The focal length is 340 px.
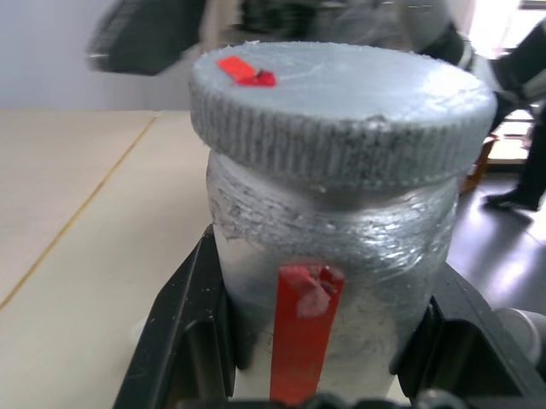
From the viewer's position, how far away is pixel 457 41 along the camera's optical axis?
270 millimetres

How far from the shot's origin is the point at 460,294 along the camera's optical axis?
0.06m

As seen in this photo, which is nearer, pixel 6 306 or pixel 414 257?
pixel 414 257

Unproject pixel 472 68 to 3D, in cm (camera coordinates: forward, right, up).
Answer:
(29.9, 17.9, 12.4)

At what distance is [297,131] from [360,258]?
0.072 feet

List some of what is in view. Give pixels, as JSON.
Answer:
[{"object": "red strip", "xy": [299, 341]}, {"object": "light-grey lid", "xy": [341, 101]}]

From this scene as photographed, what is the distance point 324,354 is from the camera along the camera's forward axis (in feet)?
0.20

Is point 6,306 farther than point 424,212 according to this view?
Yes

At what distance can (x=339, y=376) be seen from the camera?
0.211 ft

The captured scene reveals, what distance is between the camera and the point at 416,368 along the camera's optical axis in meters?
0.07

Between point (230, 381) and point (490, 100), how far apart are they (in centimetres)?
7.1

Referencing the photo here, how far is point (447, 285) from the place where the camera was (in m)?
0.07

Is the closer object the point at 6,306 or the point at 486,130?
the point at 486,130

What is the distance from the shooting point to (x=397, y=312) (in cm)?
5.8

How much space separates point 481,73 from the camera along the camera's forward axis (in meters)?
0.31

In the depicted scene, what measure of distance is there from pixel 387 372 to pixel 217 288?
39 millimetres

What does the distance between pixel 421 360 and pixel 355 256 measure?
3.0 cm

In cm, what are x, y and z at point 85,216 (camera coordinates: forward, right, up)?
(36.2, -20.3, -1.2)
